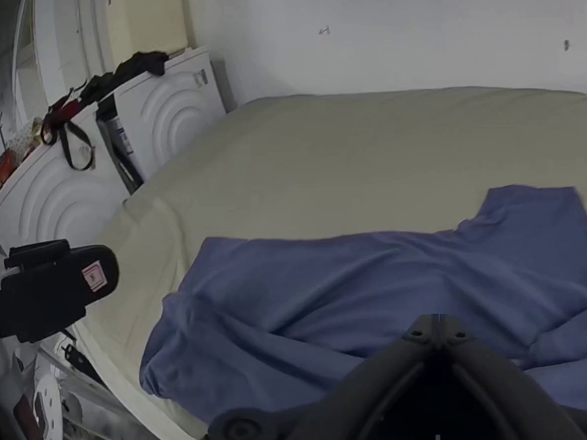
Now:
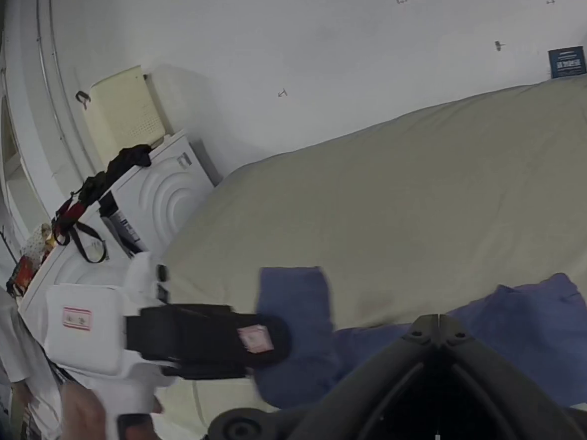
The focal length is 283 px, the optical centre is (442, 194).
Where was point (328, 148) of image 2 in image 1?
[362, 101]
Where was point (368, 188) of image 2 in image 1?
[410, 157]
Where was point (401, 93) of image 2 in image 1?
[453, 64]
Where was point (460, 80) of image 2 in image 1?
[518, 69]
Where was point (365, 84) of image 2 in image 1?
[418, 44]
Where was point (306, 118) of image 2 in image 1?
[344, 64]
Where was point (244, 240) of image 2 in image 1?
[248, 181]
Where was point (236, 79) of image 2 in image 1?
[279, 5]
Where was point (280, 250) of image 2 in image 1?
[292, 205]
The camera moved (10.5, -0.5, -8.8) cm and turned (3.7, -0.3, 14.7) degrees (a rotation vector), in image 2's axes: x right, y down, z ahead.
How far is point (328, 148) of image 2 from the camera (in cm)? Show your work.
Same point in image 1: (362, 101)
Lens distortion: too large to triangulate
Depth ≈ 102.6 cm
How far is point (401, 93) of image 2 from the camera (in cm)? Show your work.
Same point in image 1: (453, 64)
Lens distortion: too large to triangulate
Depth ≈ 115.9 cm
